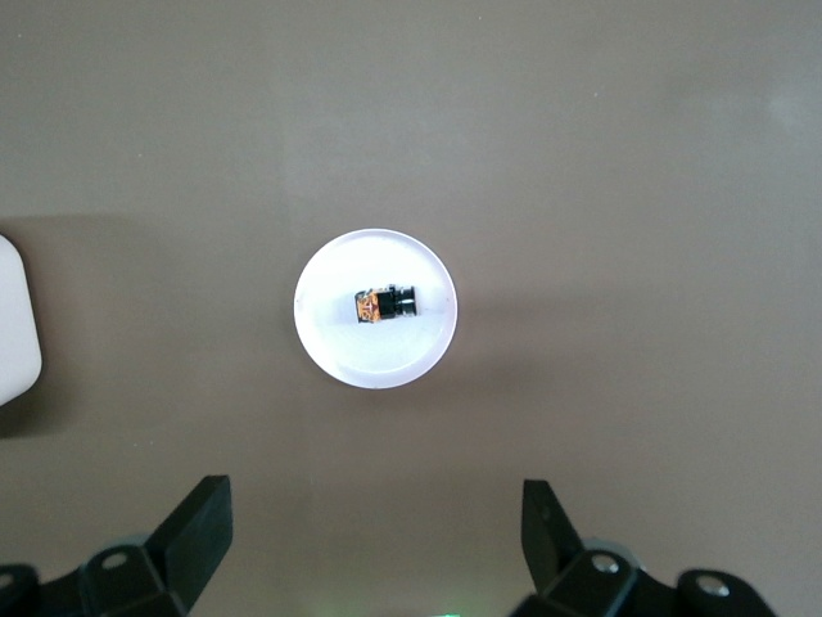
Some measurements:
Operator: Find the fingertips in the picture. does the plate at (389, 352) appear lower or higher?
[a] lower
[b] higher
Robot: b
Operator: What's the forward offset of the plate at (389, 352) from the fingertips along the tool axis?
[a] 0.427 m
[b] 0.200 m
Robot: a
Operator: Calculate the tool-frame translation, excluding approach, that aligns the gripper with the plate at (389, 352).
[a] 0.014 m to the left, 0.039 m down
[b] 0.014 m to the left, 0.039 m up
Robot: a
